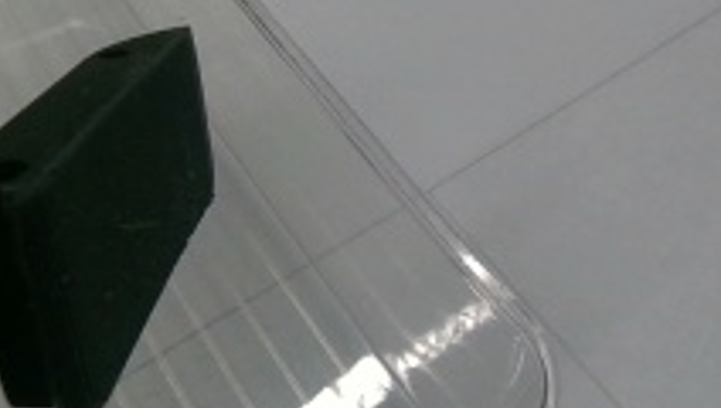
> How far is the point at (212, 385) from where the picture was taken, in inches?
about 6.7 in
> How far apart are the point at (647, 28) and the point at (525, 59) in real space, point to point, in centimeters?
about 4.6 cm
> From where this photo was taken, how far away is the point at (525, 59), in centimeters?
about 21.9 cm
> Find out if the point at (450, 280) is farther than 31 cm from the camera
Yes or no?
no
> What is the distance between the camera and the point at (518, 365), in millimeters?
about 169 mm
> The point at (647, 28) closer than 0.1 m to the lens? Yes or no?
no
